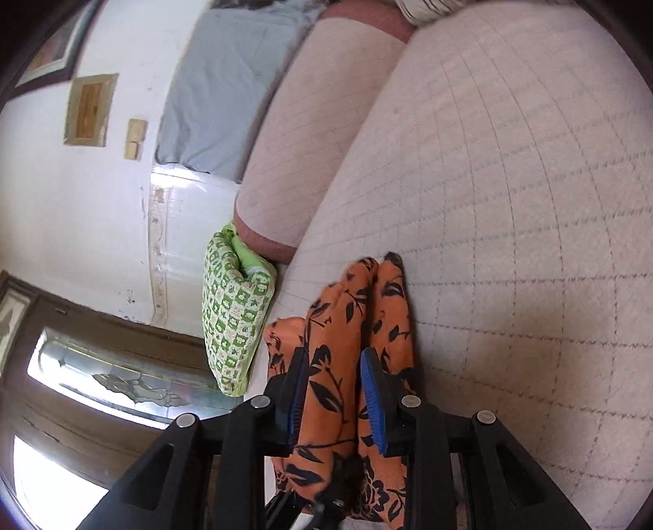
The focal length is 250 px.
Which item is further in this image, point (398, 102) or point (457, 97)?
point (398, 102)

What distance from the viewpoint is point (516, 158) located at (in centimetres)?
13.2

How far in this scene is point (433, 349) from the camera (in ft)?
0.60

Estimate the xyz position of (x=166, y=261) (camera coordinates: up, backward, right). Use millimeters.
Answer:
(129, -1035, -799)

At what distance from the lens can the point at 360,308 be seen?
213 mm

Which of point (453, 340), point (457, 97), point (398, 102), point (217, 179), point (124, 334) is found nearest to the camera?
point (453, 340)

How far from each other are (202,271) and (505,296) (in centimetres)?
123.3

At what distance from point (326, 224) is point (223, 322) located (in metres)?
0.46

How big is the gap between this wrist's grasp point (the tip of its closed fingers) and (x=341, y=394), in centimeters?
5.3

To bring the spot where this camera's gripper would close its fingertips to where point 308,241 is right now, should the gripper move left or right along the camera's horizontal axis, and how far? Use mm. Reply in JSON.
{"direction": "left", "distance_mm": 49}

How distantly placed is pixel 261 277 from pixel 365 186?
41.1 cm

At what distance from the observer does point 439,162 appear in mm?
216

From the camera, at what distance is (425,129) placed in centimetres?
24.2

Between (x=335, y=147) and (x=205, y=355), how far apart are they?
1292mm

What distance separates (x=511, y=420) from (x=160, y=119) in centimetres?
111.3

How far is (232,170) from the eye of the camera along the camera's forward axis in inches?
26.33

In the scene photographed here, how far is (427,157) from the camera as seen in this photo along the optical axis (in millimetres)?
235

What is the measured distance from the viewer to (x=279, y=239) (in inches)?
26.72

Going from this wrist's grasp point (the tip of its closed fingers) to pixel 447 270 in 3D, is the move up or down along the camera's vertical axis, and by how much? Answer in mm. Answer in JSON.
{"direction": "up", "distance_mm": 50}

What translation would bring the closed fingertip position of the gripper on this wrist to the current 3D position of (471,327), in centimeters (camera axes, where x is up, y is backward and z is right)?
(0.8, -2.6, 9.9)

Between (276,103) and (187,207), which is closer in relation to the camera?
(276,103)

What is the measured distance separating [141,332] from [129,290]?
0.26 m

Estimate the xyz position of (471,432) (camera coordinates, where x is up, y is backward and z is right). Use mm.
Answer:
(-48, -63, 47)

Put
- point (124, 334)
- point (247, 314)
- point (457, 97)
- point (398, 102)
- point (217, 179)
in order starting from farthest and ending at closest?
point (124, 334) → point (217, 179) → point (247, 314) → point (398, 102) → point (457, 97)

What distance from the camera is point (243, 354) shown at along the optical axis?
2.433ft

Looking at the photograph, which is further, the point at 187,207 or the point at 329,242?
the point at 187,207

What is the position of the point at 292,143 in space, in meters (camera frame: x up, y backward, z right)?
(0.341, -0.519, -0.088)
